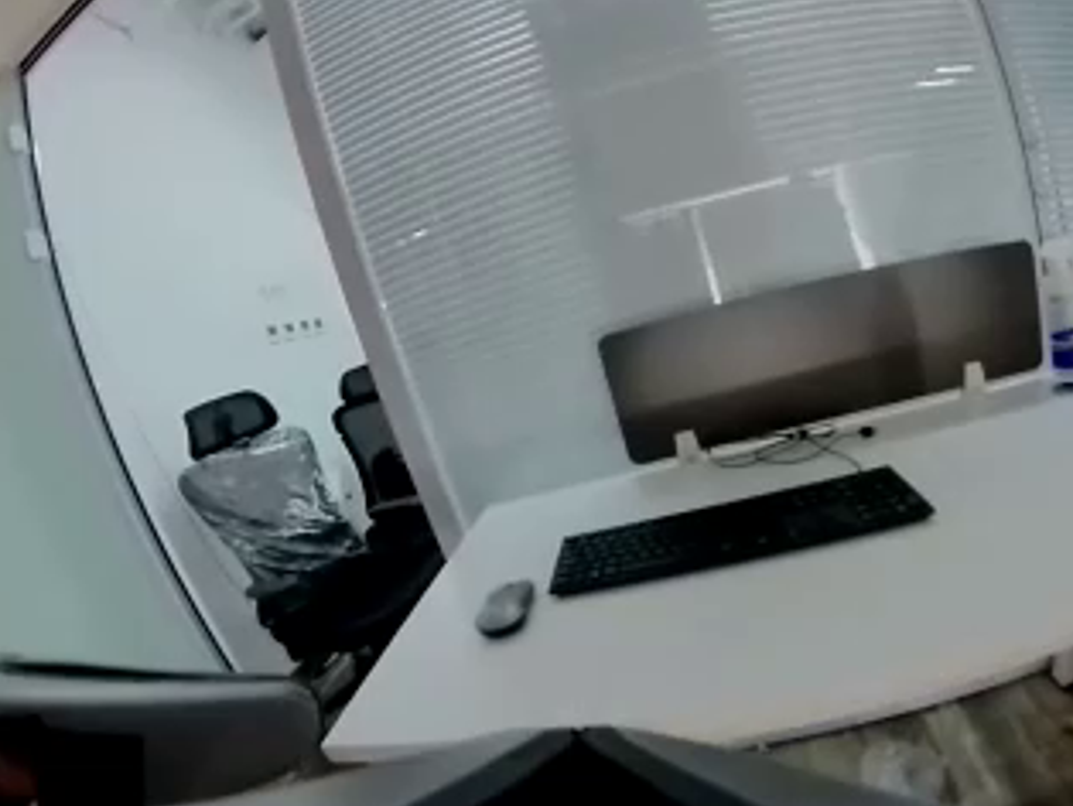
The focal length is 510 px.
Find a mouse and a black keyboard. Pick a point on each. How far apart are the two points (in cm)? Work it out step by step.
Mouse: pixel (507, 606), depth ≈ 58.9 cm
Black keyboard: pixel (866, 503), depth ≈ 54.1 cm
Gap across the image ≈ 42.8 cm
Depth gap = 58.9 - 54.1 = 4.8 cm
Distance = √(gap across the image² + depth gap²) = √(42.8² + 4.8²) = 43.1 cm
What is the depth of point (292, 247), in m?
2.533
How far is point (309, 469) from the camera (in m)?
1.772
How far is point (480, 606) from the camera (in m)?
0.635
